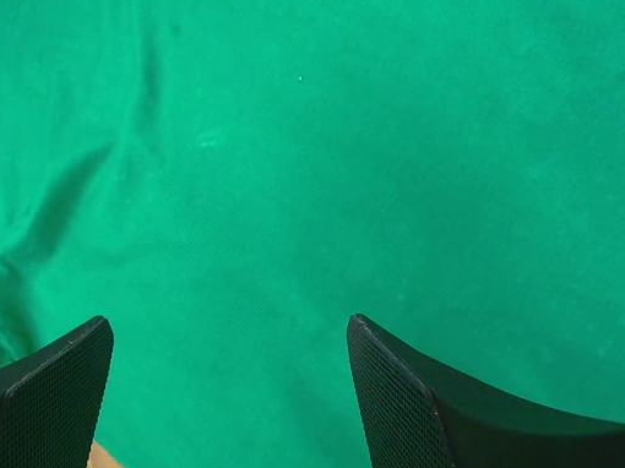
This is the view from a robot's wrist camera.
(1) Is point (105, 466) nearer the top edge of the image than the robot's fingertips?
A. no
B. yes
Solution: A. no
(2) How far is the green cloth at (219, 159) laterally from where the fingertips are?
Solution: left by 0.7 centimeters
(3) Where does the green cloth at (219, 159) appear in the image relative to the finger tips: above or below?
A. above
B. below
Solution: A. above
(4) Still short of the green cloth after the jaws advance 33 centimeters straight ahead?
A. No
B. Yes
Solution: A. No
